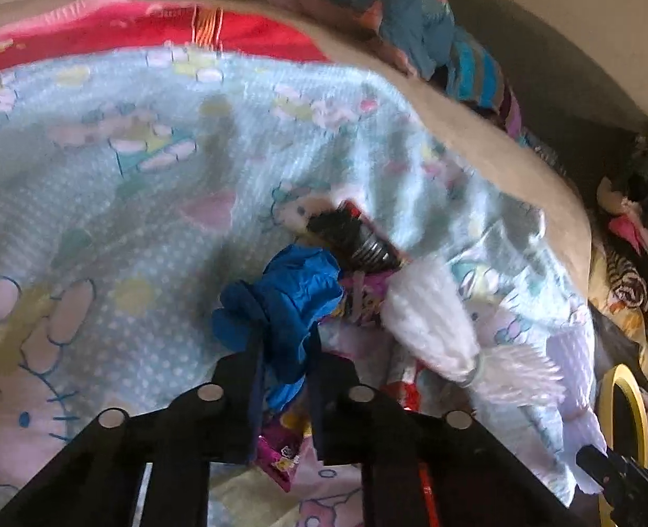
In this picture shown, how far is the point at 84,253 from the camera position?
0.133 metres

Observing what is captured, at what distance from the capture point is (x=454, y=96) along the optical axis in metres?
0.866

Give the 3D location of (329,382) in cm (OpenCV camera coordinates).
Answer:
(0.2, 3.3, 8.7)

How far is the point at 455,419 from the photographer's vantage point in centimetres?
7.0

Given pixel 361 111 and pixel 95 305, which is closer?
pixel 95 305

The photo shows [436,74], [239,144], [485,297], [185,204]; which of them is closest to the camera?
[185,204]

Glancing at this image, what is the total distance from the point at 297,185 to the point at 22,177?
0.208 m

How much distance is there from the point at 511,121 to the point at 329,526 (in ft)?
3.938

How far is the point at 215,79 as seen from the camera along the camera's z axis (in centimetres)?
29.1

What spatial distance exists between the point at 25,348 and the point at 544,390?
28.1 cm

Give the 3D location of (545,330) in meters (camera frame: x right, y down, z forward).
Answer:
(0.233, 0.071, 0.271)

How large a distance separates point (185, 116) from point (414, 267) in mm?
226

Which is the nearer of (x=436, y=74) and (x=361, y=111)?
(x=361, y=111)

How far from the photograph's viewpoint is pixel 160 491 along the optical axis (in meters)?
0.043

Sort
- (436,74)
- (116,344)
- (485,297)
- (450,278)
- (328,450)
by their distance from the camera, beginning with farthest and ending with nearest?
(436,74) > (485,297) > (450,278) > (116,344) > (328,450)

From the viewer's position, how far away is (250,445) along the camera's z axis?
2.52 inches

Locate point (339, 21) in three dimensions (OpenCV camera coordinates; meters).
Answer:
(0.088, -0.885, 0.938)

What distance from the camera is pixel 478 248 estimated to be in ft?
0.953

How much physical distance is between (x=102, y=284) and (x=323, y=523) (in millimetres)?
146

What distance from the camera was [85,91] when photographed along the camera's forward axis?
0.195 meters

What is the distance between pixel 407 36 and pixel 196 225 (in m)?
0.879

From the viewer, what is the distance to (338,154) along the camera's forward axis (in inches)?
11.81

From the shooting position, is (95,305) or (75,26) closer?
(95,305)
